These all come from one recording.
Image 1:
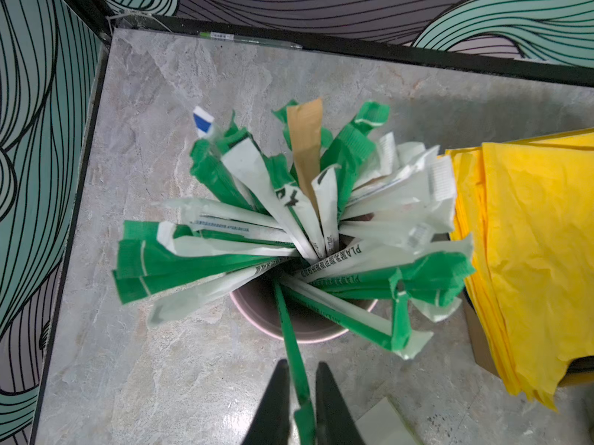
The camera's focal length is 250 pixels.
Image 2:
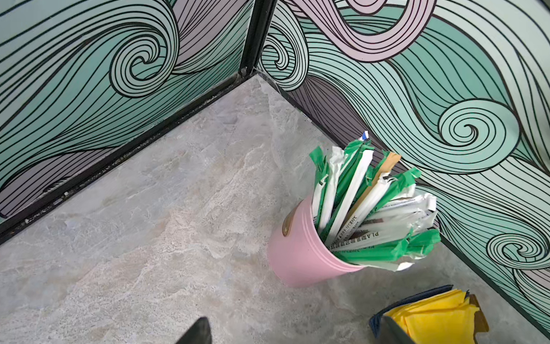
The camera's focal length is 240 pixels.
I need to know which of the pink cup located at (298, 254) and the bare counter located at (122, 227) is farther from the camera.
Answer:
the bare counter
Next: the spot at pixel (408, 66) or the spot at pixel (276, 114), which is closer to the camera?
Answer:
the spot at pixel (408, 66)
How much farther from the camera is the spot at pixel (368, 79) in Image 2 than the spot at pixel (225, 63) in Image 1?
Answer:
5.3 inches
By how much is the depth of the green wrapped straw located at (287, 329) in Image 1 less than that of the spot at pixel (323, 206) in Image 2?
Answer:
6.5 inches
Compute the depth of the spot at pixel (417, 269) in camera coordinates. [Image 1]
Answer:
4.2 inches
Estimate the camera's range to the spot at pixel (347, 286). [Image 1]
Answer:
5.8 inches
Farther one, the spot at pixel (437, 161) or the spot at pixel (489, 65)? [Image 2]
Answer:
the spot at pixel (437, 161)
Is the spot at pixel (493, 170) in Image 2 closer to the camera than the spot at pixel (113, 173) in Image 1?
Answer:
nope
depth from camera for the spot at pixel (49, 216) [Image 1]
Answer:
13.3 inches
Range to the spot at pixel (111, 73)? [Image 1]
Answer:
13.4 inches
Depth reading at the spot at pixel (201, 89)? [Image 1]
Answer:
13.2 inches
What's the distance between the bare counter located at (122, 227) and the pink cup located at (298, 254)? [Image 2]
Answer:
9.4 inches
